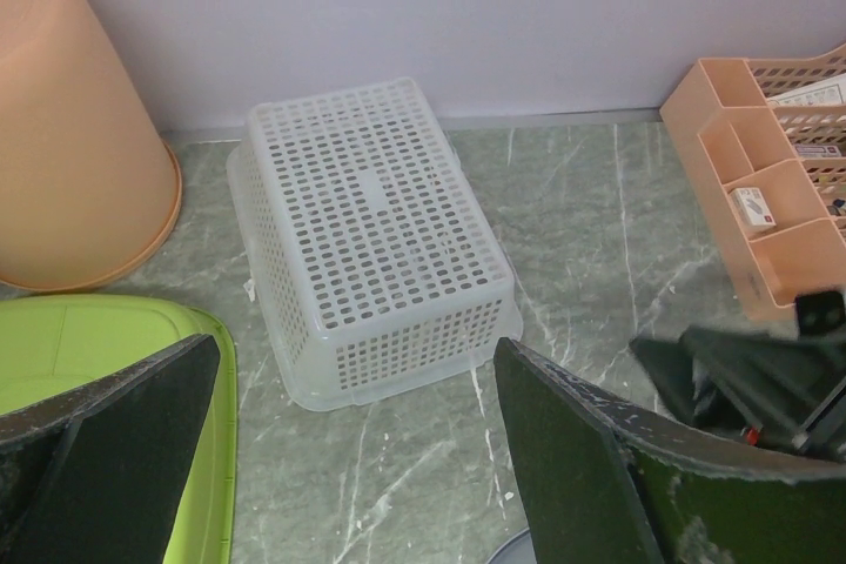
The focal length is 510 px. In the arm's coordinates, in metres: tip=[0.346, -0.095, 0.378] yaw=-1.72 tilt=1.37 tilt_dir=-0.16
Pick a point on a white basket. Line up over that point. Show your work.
White basket: at (381, 270)
Spot straight below the gripper: (341, 484)
Offset right in the picture ≈ 0.028 m
Offset up in the picture ≈ 0.172 m
Picture right, in the arm's axes = (cos(yaw), sin(yaw)) = (cos(-1.72), sin(-1.72)) = (-0.149, -0.989)
Picture up, in the arm's axes = (-sin(yaw), cos(yaw)) = (0.989, -0.149)
Move = offset right × picture right + offset up × picture up = 0.028 × (-0.149, -0.989) + 0.172 × (0.989, -0.149) = (0.166, -0.053) m
Goal = tip + move = (0.346, -0.095) + (0.166, -0.053) = (0.512, -0.148) m
Length of the move = √(0.166² + (-0.053)²) = 0.174 m
Lined up before the move (within 0.02 m)? 0.174 ≥ 0.02, so no
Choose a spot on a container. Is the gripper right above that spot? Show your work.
Container: at (25, 158)
Spot straight below the gripper: (341, 484)
Offset right in the picture ≈ -0.260 m
Offset up in the picture ≈ 0.215 m
Picture right, in the arm's axes = (cos(yaw), sin(yaw)) = (cos(-1.72), sin(-1.72)) = (-0.149, -0.989)
Picture up, in the arm's axes = (-sin(yaw), cos(yaw)) = (0.989, -0.149)
Move = offset right × picture right + offset up × picture up = -0.260 × (-0.149, -0.989) + 0.215 × (0.989, -0.149) = (0.251, 0.225) m
Goal = tip + move = (0.346, -0.095) + (0.251, 0.225) = (0.597, 0.130) m
Length of the move = √(0.251² + 0.225²) = 0.337 m
Lined up (within 0.02 m)? 0.337 ≥ 0.02, so no
